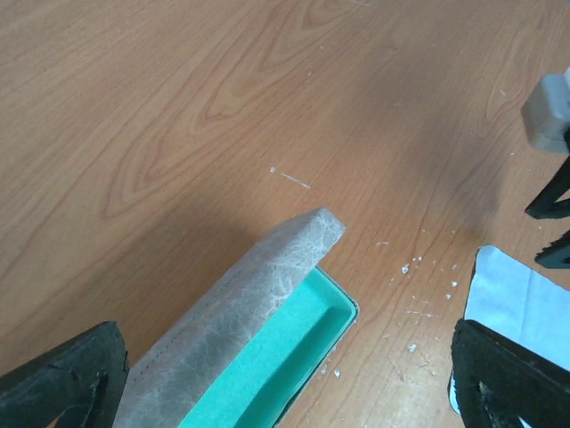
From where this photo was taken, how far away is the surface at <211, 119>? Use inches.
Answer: ~10.2 inches
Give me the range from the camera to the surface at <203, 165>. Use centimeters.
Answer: ~24.6 centimeters
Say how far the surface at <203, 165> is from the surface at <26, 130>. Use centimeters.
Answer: ~11.3 centimeters
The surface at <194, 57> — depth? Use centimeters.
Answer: ~27.4 centimeters
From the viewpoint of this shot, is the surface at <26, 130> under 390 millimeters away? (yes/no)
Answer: yes
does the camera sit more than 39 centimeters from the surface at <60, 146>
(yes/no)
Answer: no
